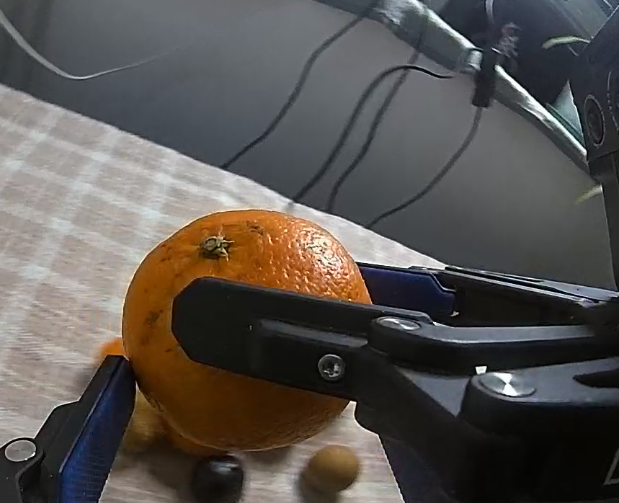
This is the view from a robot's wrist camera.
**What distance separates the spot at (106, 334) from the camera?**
7.7 inches

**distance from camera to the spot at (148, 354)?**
4.0 inches

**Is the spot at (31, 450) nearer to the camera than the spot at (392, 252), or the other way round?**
the spot at (31, 450)

